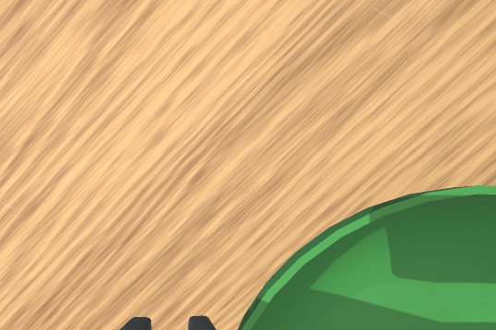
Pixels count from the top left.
[INFO] estimated depth of the bowl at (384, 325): 0.20 metres
[INFO] the bowl L/R of the jaws: Right
[INFO] the surface at (209, 289) distance along gripper axis: 0.09 metres
[INFO] the surface at (209, 289) left or right of hand: Right
